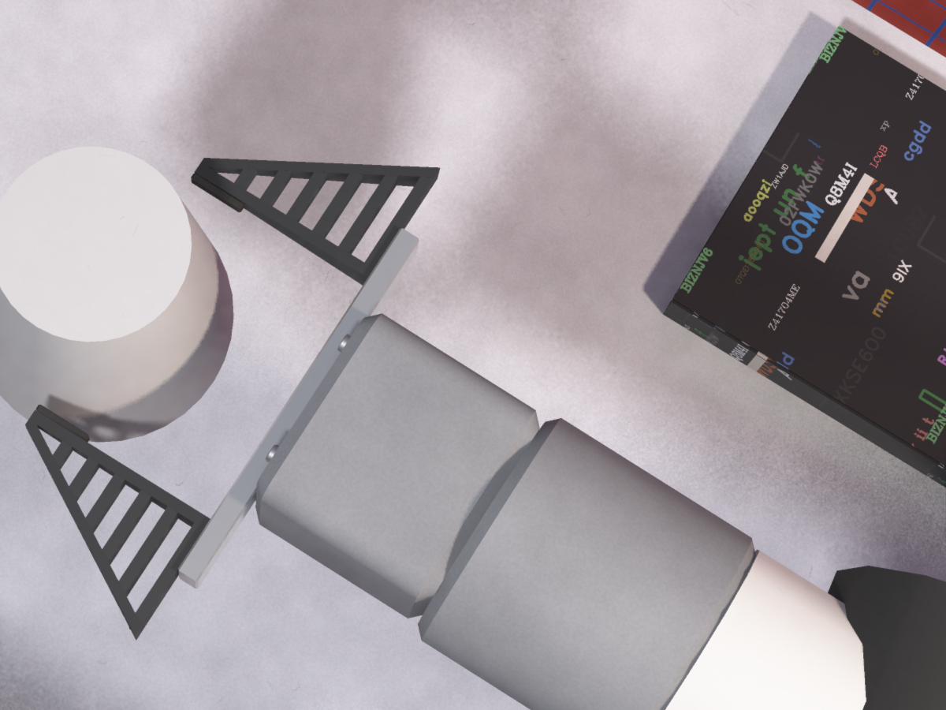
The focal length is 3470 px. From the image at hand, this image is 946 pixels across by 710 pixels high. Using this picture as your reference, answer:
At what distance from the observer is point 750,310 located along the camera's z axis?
4.019 ft

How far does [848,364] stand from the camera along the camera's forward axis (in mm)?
1225

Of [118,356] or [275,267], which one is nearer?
[118,356]

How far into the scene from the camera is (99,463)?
0.89 m

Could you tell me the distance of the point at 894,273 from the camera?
4.050 ft

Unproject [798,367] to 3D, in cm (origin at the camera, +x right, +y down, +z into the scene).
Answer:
(11.5, 0.4, 122.2)

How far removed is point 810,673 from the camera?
0.87 m

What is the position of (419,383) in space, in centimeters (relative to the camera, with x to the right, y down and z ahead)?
(-1.3, 0.7, 88.0)

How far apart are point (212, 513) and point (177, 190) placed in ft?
0.38

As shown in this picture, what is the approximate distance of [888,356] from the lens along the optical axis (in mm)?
1227

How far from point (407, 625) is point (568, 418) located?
0.309ft

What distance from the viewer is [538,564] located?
2.844 feet

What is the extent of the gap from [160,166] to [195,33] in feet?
0.17

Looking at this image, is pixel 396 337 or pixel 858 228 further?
pixel 858 228

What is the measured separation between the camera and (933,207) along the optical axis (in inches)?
48.89

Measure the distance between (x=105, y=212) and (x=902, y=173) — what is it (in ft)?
1.47

